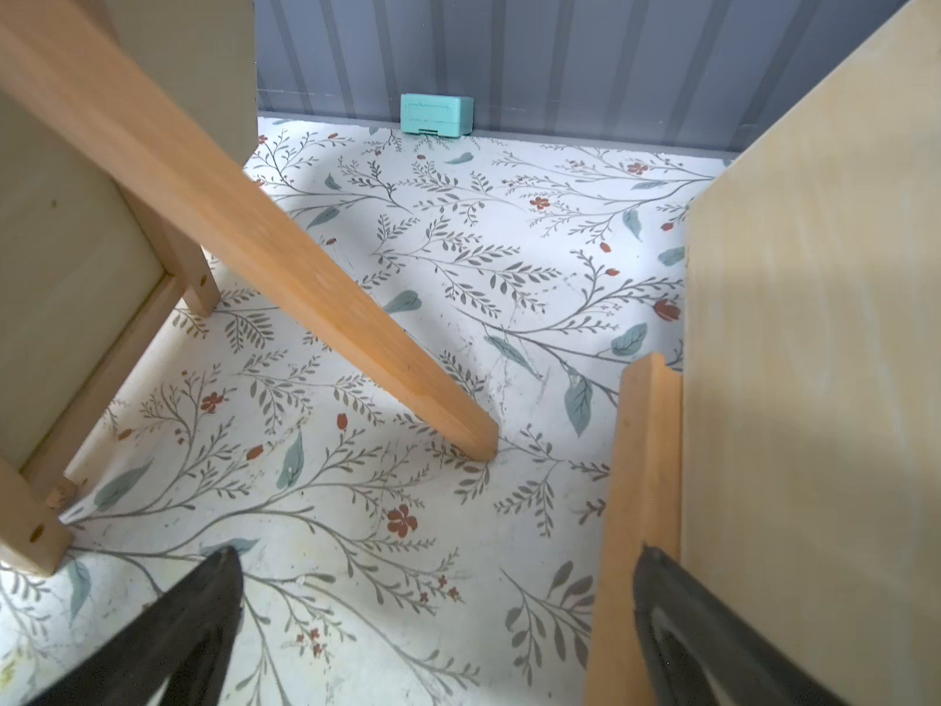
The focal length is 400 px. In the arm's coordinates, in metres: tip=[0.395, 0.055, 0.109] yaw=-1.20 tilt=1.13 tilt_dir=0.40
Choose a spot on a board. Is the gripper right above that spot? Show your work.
Board: pixel (850, 367)
Where the gripper would land: (456, 619)
Error right in the image ≈ 0.112 m
Error up in the image ≈ 0.045 m
Image right, in the arm's axes = (cos(yaw), sin(yaw)) = (cos(-1.20), sin(-1.20)) = (0.362, -0.932)
Image up, in the arm's axes = (-sin(yaw), cos(yaw)) = (0.932, 0.362)
Move = error right * image right + error up * image up = 0.112 * (0.362, -0.932) + 0.045 * (0.932, 0.362) = (0.082, -0.088) m
New position = tip + move = (0.395, 0.055) + (0.082, -0.088) = (0.477, -0.033) m
Distance to move = sqrt(0.082^2 + (-0.088)^2) = 0.120 m
Lined up (within 0.02 m)? 0.120 >= 0.02, so no
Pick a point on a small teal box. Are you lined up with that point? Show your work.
Small teal box: pixel (437, 115)
Where the gripper would land: (456, 619)
Error right in the image ≈ -0.013 m
Error up in the image ≈ 0.358 m
Image right, in the arm's axes = (cos(yaw), sin(yaw)) = (cos(-1.20), sin(-1.20)) = (0.362, -0.932)
Image up, in the arm's axes = (-sin(yaw), cos(yaw)) = (0.932, 0.362)
Move = error right * image right + error up * image up = -0.013 * (0.362, -0.932) + 0.358 * (0.932, 0.362) = (0.329, 0.142) m
New position = tip + move = (0.395, 0.055) + (0.329, 0.142) = (0.724, 0.197) m
Distance to move = sqrt(0.329^2 + 0.142^2) = 0.358 m
Lined up (within 0.02 m)? 0.358 >= 0.02, so no
